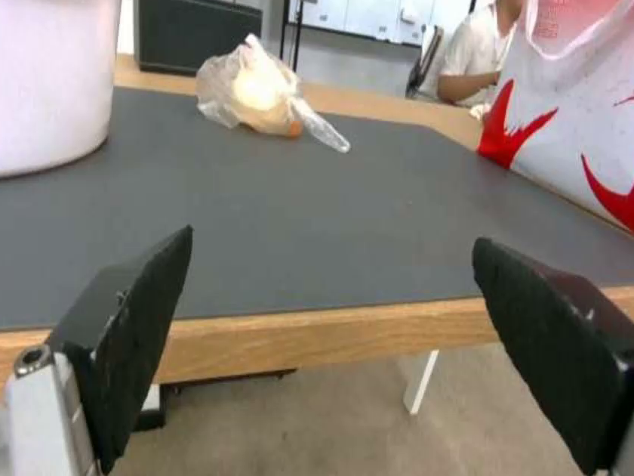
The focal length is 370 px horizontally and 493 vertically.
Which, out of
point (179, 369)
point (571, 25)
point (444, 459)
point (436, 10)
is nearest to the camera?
point (179, 369)

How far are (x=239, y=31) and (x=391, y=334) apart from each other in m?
0.554

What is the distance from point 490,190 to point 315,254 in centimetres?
26.9

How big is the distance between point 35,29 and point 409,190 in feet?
0.976

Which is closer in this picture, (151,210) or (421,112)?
(151,210)

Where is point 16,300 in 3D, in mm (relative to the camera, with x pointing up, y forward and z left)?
(-19, 145, 125)

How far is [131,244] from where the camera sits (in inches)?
7.63

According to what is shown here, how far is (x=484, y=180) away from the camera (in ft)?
1.439

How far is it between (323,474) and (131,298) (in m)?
1.060

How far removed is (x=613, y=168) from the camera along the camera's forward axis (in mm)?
381

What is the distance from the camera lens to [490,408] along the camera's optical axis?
1.362 meters

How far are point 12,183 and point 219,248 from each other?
13.2cm

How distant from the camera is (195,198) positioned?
0.251m

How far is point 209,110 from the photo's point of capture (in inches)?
15.97

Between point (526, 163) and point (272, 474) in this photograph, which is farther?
point (272, 474)

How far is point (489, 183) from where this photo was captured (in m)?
0.431

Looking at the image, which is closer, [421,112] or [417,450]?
[421,112]

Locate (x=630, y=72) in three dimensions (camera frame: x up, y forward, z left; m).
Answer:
(0.116, 0.355, -0.295)

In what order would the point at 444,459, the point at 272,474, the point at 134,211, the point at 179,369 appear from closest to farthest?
the point at 179,369 → the point at 134,211 → the point at 272,474 → the point at 444,459

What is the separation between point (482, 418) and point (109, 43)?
142.1cm

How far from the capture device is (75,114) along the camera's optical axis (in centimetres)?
24.1

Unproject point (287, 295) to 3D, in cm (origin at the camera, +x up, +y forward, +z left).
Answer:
(-2.2, 19.0, 1.5)

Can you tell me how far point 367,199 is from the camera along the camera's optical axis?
314 mm
